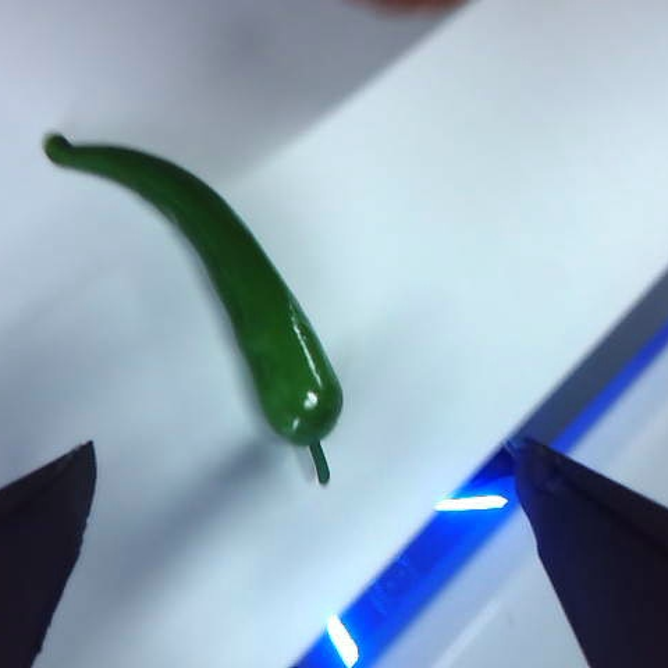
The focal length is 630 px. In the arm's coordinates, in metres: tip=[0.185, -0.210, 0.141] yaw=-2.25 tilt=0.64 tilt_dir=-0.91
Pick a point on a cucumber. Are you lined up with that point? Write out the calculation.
Cucumber: at (221, 279)
Where the gripper would land if it went straight down: (256, 481)
Offset right in the image ≈ -0.017 m
Offset up in the image ≈ 0.075 m
Image right, in the arm's axes = (cos(yaw), sin(yaw)) = (cos(-2.25), sin(-2.25)) = (-0.628, -0.778)
Image up, in the arm's axes = (-sin(yaw), cos(yaw)) = (0.778, -0.628)
Move = offset right × image right + offset up × image up = -0.017 × (-0.628, -0.778) + 0.075 × (0.778, -0.628) = (0.069, -0.034) m
Goal = tip + move = (0.185, -0.210) + (0.069, -0.034) = (0.254, -0.244) m
Length of the move = √(0.069² + (-0.034)²) = 0.077 m
Lined up (within 0.02 m)? 0.077 ≥ 0.02, so no
